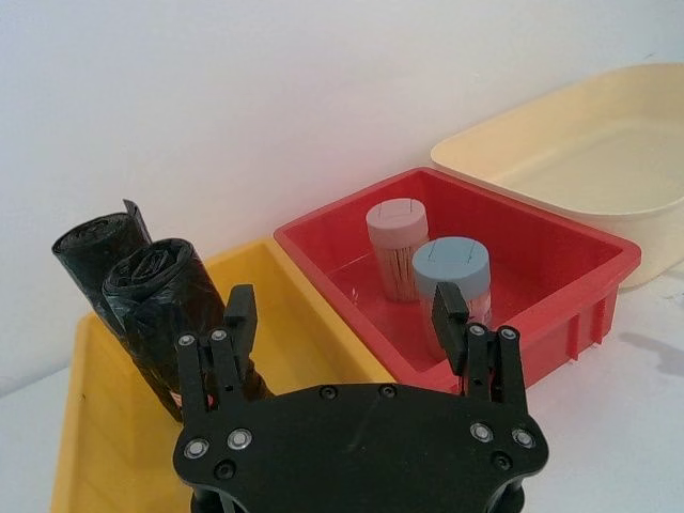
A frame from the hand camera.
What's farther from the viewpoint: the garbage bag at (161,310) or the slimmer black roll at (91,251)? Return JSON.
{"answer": "slimmer black roll"}
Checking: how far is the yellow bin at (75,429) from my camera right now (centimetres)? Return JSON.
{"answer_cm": 24.9}
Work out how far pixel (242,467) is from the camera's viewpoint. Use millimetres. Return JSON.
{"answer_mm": 93}
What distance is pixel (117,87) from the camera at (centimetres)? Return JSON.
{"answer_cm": 36.1}
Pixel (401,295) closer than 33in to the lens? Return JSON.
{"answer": true}
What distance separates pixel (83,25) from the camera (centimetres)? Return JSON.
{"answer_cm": 33.6}
